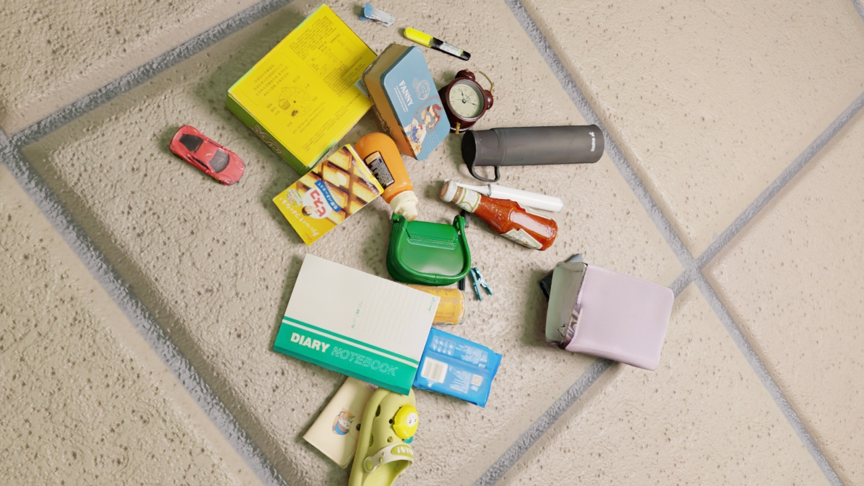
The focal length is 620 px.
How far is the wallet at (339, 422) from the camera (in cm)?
91.2
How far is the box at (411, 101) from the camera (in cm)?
93.1
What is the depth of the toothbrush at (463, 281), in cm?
101.0
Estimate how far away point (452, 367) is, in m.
0.935
